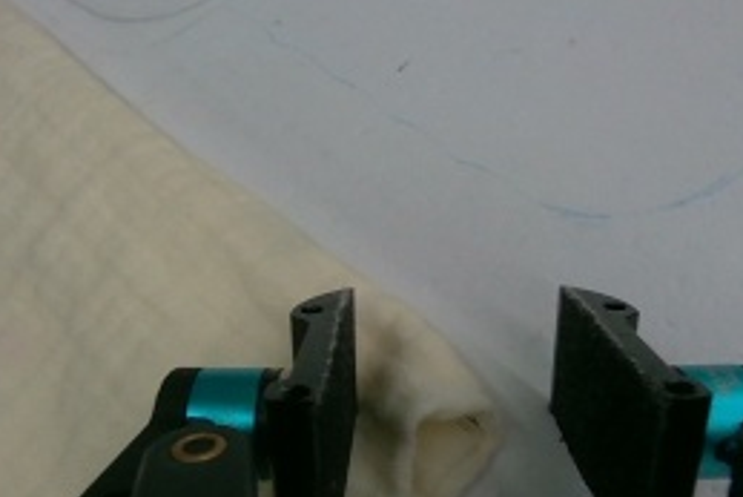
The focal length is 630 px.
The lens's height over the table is 4.2 in.
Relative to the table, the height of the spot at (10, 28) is 0.0 in.
